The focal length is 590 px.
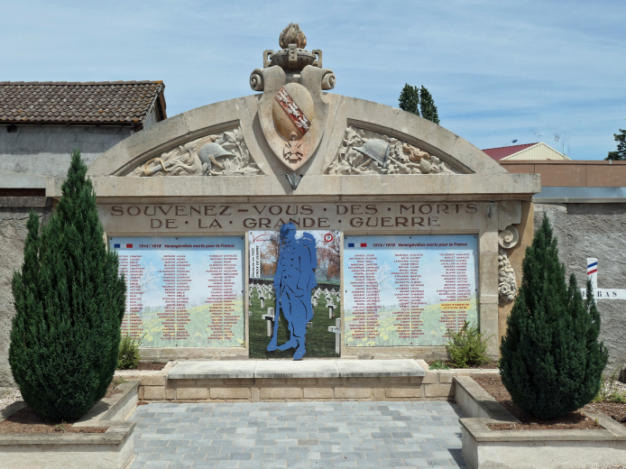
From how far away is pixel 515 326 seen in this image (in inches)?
263

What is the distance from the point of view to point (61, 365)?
6.42m

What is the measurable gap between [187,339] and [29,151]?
10.1 metres

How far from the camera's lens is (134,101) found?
17.2 meters

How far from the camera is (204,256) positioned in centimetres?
976

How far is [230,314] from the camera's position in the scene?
978cm

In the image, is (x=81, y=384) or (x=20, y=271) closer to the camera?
(x=81, y=384)

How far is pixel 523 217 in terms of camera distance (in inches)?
384

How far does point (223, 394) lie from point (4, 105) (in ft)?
42.2

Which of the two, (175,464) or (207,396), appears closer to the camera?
(175,464)

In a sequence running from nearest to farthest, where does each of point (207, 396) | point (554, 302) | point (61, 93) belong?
point (554, 302) < point (207, 396) < point (61, 93)

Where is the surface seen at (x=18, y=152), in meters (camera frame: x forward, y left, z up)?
(16.78, 8.41, 2.33)

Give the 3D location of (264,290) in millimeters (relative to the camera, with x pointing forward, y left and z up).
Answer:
(9744, 797, -931)

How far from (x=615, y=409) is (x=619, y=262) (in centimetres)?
308

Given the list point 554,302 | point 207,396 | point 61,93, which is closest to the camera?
point 554,302

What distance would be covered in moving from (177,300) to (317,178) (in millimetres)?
3082

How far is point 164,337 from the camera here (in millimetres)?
9776

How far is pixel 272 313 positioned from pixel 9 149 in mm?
11261

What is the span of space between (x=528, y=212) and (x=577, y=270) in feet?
4.18

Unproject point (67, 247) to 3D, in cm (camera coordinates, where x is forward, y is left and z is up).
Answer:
(673, 281, -15)

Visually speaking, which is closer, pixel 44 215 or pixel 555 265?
pixel 555 265

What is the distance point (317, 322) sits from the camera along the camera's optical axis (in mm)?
9776

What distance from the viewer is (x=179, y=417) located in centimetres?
806
